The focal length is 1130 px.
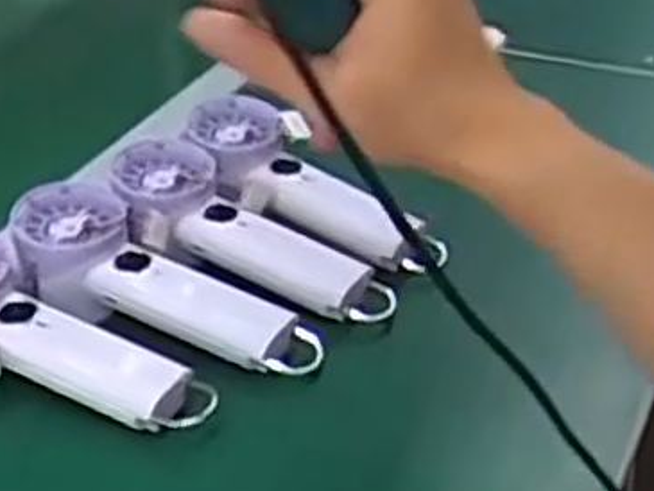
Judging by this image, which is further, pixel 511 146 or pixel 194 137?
pixel 194 137

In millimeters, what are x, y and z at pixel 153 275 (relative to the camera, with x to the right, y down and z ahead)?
(-98, 17, 652)

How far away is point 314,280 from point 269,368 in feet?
0.250

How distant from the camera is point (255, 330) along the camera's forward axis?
2.057 feet

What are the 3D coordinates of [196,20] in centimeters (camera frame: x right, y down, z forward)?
(-5.4, -9.3, 47.8)

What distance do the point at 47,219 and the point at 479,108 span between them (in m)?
0.319

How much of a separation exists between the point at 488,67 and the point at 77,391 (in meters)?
0.288

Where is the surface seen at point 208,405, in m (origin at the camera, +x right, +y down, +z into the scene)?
(-0.061, 0.084, 0.595)

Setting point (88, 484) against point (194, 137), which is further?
point (194, 137)

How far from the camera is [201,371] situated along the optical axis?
614mm

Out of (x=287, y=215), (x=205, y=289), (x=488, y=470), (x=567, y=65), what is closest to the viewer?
(x=488, y=470)

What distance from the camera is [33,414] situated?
60.4 centimetres

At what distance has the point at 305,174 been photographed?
73.4 centimetres

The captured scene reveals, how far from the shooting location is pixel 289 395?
608 millimetres

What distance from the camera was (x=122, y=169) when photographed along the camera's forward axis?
71.9cm

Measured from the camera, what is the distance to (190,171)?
0.733m

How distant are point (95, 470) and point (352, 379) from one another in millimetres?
143

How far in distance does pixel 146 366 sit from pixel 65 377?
4.3 centimetres

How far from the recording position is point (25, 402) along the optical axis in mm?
607

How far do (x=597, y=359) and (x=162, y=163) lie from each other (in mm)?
307

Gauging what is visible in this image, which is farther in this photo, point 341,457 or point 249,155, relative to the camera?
point 249,155

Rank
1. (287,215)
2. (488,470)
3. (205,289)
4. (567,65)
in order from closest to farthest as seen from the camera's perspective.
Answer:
1. (488,470)
2. (205,289)
3. (287,215)
4. (567,65)

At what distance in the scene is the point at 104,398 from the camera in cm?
60.7
